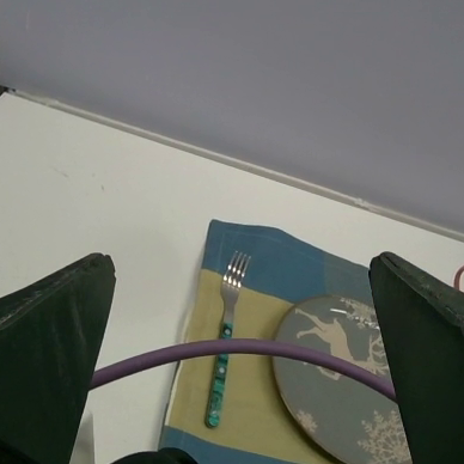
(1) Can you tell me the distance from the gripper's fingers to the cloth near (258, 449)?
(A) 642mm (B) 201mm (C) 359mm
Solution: C
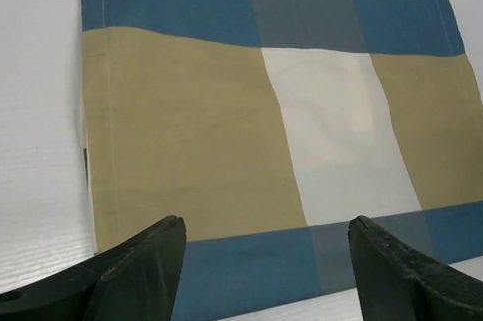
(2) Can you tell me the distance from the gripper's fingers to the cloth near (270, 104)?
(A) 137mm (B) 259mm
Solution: B
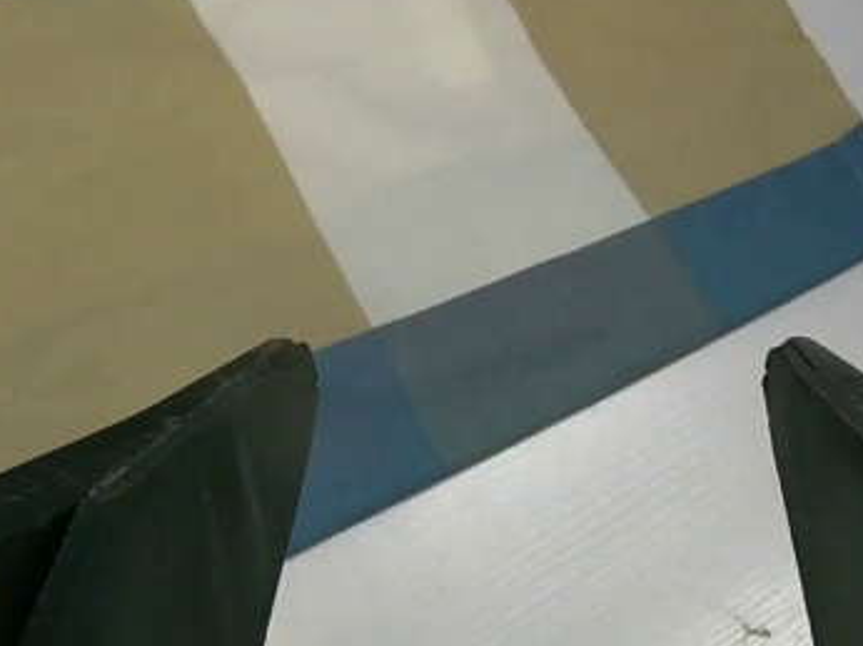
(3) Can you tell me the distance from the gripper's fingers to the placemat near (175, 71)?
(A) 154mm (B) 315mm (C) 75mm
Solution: B
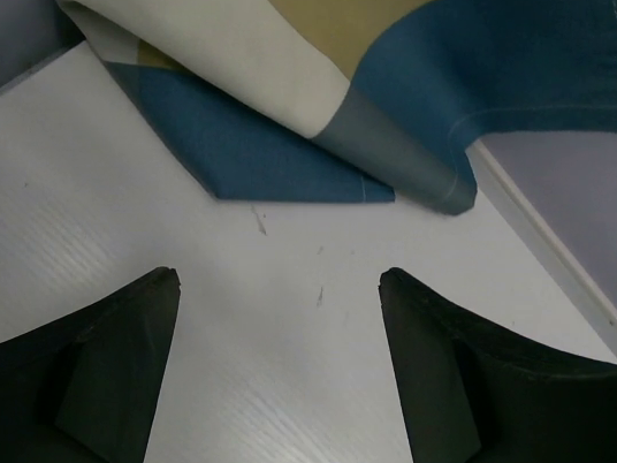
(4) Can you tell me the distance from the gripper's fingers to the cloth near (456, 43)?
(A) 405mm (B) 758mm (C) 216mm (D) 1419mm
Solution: C
